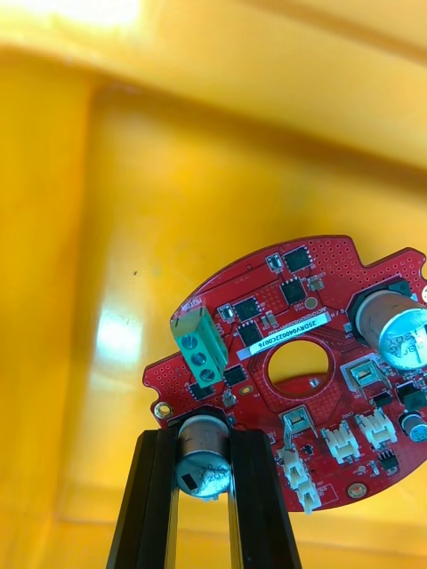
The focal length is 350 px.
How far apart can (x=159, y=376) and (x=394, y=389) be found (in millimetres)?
75

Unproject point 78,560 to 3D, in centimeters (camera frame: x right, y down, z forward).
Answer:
(-8.0, 18.1, 21.9)

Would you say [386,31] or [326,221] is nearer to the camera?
[386,31]

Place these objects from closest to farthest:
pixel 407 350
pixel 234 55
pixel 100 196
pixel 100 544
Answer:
pixel 407 350, pixel 234 55, pixel 100 196, pixel 100 544

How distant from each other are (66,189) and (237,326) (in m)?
0.074

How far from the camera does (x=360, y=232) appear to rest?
138 millimetres

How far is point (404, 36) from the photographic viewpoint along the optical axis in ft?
0.352

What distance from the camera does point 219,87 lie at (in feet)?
0.370

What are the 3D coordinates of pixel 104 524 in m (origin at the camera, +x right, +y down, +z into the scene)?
(-0.069, 0.171, 0.238)

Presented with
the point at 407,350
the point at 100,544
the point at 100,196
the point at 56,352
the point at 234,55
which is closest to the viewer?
the point at 407,350

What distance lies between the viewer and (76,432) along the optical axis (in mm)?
192

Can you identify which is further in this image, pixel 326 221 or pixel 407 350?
pixel 326 221

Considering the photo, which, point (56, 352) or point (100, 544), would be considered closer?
point (56, 352)

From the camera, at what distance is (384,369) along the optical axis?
0.355 feet

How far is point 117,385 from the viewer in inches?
6.89

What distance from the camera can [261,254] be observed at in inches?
3.93

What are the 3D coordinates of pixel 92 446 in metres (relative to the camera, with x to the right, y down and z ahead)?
(-0.064, 0.098, 0.198)

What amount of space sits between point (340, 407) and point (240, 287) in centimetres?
5.2

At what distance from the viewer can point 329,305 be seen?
0.338 ft

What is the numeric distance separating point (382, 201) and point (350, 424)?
0.269 feet

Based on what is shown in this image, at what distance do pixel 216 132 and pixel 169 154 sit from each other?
18 mm

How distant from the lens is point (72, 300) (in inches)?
5.83

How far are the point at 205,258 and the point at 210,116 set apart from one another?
0.174ft
